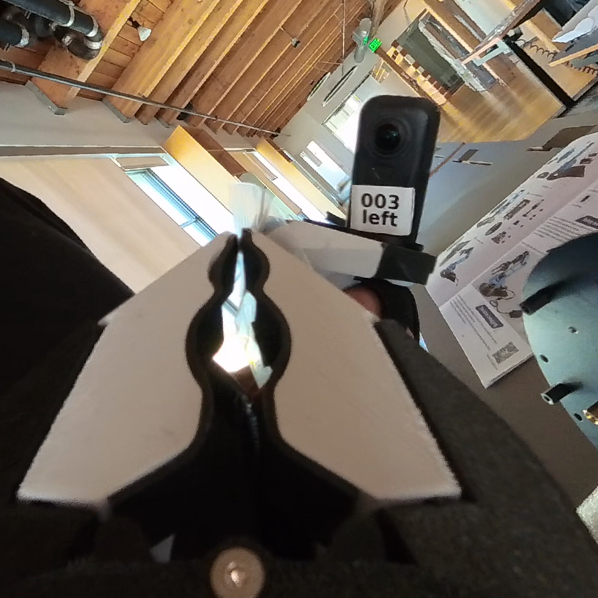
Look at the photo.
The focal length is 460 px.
Question: Could you estimate how far the surface at <510, 275> is from the camera? Use a full sentence.
Answer: Looking through the camera, the surface at <510, 275> is about 537 mm away.

Question: Could you estimate how far the surface at <46, 492> is from the camera? Use a full sentence.
Answer: Looking through the camera, the surface at <46, 492> is about 61 mm away.

Question: Could you estimate how far the surface at <110, 235> is from the camera? Use a full sentence.
Answer: Looking through the camera, the surface at <110, 235> is about 2853 mm away.

Question: Could you estimate how far the surface at <329, 346> is from the camera? Use a full sentence.
Answer: Looking through the camera, the surface at <329, 346> is about 91 mm away.

